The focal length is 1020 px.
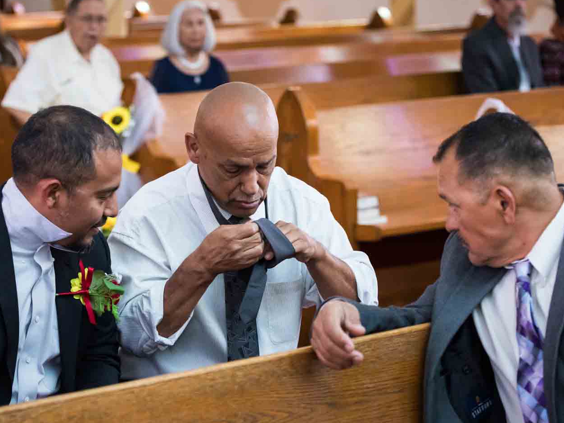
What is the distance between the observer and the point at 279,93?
5.55 meters

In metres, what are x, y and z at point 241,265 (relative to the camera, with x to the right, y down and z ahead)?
(-0.09, 0.12, 2.32)

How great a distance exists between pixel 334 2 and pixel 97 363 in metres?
15.3

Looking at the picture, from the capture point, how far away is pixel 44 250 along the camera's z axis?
230 centimetres

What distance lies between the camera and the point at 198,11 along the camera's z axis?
5.92m

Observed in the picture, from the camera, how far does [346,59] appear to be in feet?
25.9

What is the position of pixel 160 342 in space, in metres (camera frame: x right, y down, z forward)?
(-0.29, 0.31, 2.42)

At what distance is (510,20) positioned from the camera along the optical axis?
6.28 meters

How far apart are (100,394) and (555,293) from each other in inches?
35.5

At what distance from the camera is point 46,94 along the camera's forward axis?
5.40 meters

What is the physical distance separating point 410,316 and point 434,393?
20 cm

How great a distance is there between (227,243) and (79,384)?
1.70 ft

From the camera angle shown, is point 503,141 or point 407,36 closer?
point 503,141

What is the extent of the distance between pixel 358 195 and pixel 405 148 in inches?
21.5

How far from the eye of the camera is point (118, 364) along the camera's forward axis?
8.25ft

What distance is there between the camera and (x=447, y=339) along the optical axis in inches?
82.8

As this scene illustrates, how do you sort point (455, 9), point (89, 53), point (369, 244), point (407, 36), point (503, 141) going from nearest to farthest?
point (503, 141) → point (369, 244) → point (89, 53) → point (407, 36) → point (455, 9)

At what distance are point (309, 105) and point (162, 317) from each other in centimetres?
224

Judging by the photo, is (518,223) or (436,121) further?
(436,121)

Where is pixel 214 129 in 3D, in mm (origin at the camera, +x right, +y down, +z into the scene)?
(-158, -191, 2379)

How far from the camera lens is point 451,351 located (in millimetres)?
2165

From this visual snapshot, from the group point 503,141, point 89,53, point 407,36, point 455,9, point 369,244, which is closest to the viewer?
point 503,141

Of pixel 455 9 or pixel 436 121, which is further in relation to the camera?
pixel 455 9
